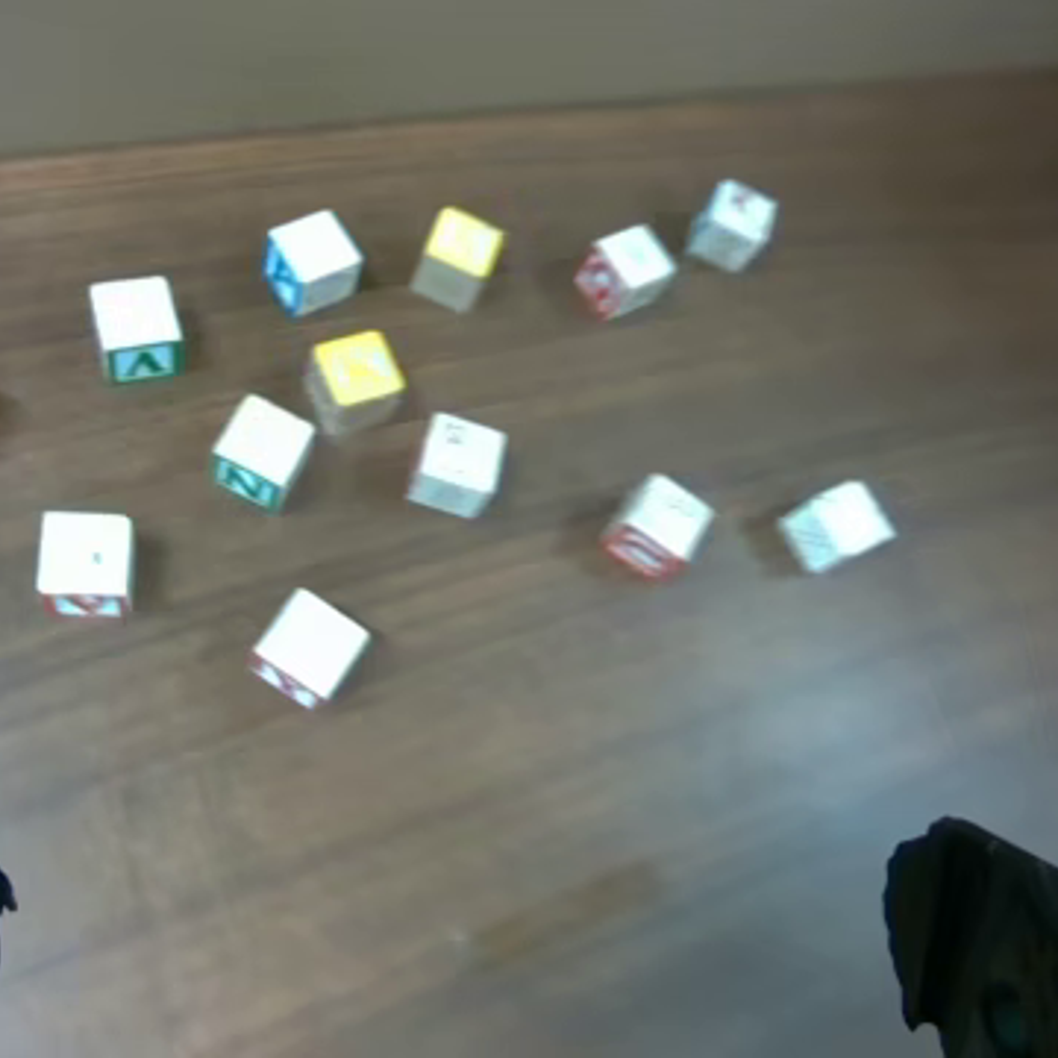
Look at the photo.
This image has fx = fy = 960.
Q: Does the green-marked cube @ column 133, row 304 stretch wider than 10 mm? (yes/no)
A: Yes
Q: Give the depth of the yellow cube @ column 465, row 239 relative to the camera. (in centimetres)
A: 43.1 cm from the camera.
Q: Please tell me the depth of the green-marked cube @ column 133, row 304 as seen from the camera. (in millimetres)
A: The green-marked cube @ column 133, row 304 sits about 378 mm away.
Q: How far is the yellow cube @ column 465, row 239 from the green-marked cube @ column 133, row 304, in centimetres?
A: Just about 14.8 cm.
